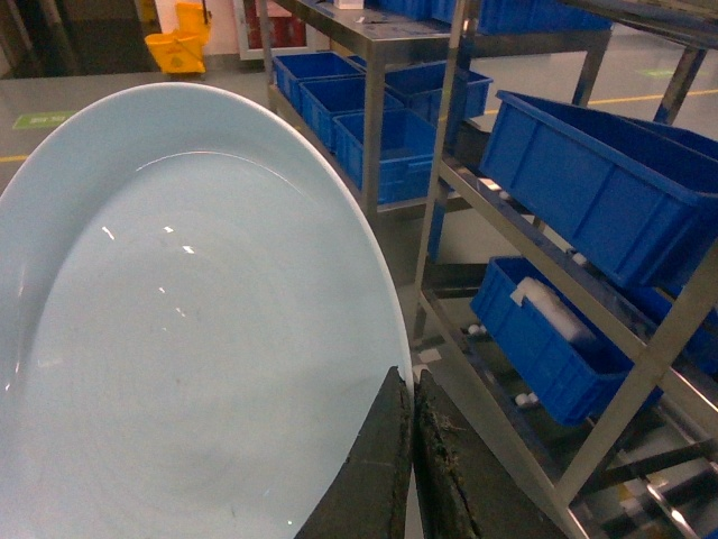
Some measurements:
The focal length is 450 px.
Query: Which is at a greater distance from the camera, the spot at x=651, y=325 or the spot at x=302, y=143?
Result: The spot at x=651, y=325 is more distant.
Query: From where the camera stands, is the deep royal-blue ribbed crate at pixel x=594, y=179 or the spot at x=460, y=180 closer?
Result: Pretty sure it's the deep royal-blue ribbed crate at pixel x=594, y=179.
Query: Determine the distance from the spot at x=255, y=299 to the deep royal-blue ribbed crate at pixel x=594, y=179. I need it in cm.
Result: Roughly 75.5 centimeters.
